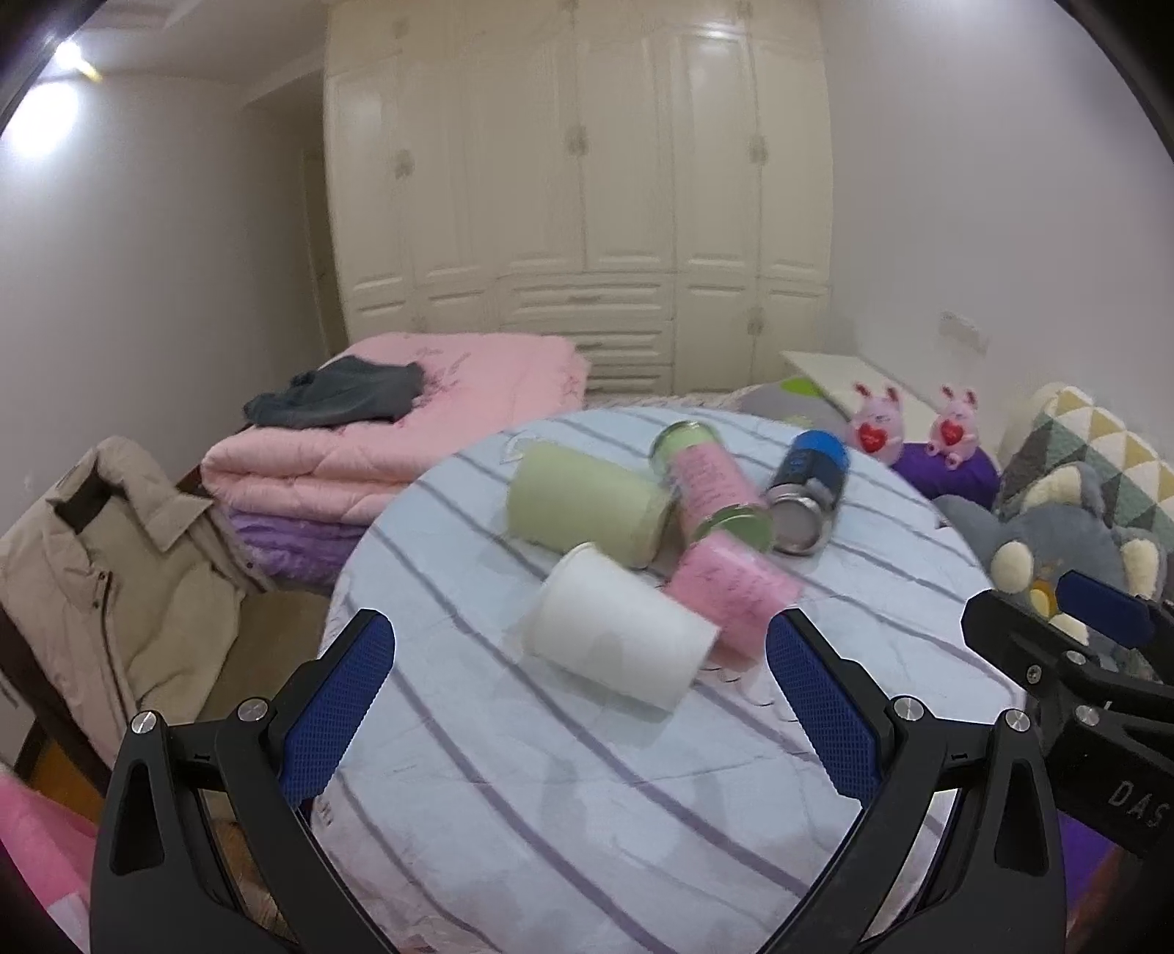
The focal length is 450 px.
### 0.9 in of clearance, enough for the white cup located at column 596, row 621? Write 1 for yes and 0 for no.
0

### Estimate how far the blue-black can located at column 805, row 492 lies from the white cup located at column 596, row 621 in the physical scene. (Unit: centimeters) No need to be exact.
around 19 cm

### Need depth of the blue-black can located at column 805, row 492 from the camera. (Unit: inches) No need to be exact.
around 12 in

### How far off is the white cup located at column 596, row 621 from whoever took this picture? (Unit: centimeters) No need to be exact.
around 22 cm

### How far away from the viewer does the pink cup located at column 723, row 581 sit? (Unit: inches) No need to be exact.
around 9 in

